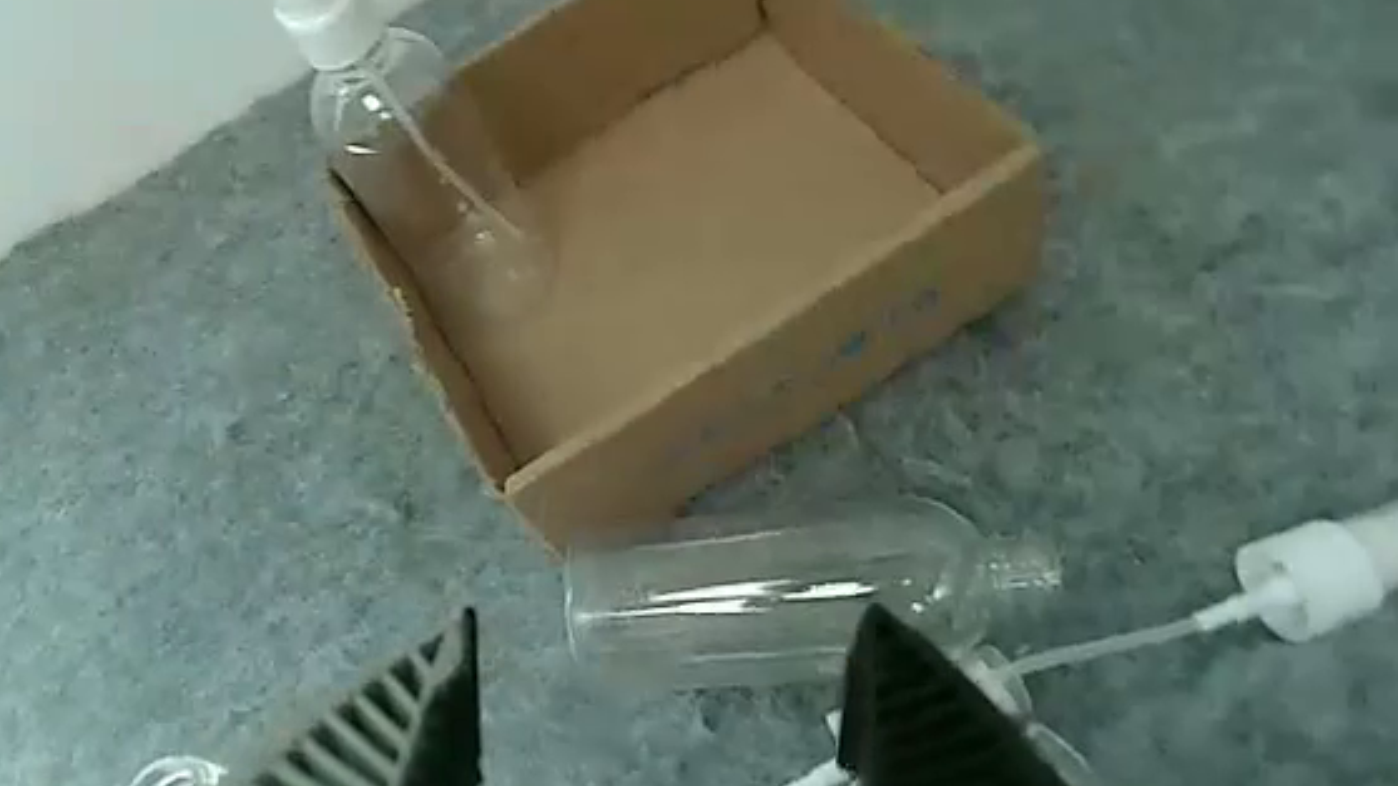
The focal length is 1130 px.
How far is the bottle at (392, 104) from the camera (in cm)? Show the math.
Physical span ≈ 4.1 cm
Opposite edges: (326, 148), (448, 68)
Span in the image = sqrt((448 - 326)^2 + (148 - 68)^2) = 146 px
Depth = focal length * physical span / span in the image = 1130 * 4.1 / 146 = 31.7 cm
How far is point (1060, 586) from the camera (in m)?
0.275
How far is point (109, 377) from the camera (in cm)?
42.7
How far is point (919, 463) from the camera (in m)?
0.303
